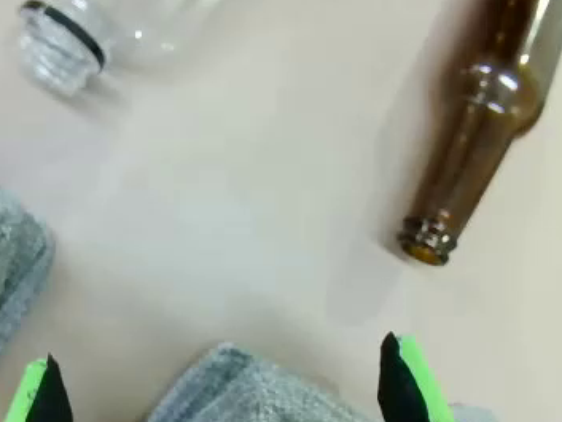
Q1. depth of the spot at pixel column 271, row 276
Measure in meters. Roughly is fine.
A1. It's about 0.24 m away.

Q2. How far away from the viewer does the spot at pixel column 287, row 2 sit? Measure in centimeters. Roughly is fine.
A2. It's roughly 26 cm from the lens.

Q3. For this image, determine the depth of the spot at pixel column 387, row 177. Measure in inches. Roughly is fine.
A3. Depth: 10 in.

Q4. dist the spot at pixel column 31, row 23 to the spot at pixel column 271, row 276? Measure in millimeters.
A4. Just about 151 mm.

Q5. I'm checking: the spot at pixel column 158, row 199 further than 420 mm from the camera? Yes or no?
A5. no

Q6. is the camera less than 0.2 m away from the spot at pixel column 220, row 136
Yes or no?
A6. no

